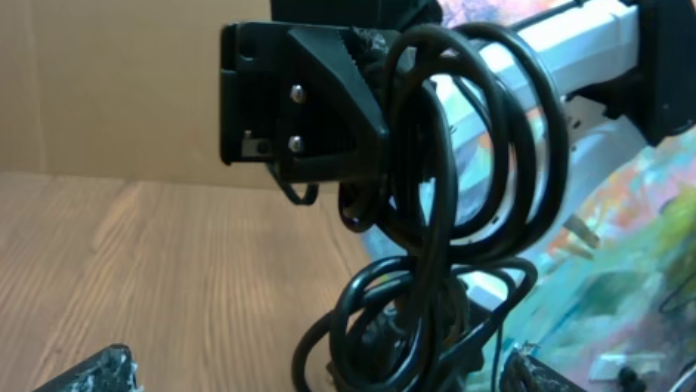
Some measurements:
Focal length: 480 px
Which is nearer in depth, the spot at pixel (566, 261) or the spot at pixel (14, 151)?

the spot at pixel (14, 151)

Depth estimate for the spot at pixel (578, 289), please. Measure in millimeters.

1289 millimetres

the spot at pixel (118, 388) further than 100 millimetres from cam
Return a boolean.

false

Of the spot at pixel (634, 169) and the spot at pixel (104, 52), which one is farther from the camera?

the spot at pixel (634, 169)

What's the camera's distance to the spot at pixel (359, 212) in millimeters?

178 millimetres

How far off is the spot at pixel (634, 169) from the spot at pixel (118, 388) in millimeters?

1281 millimetres

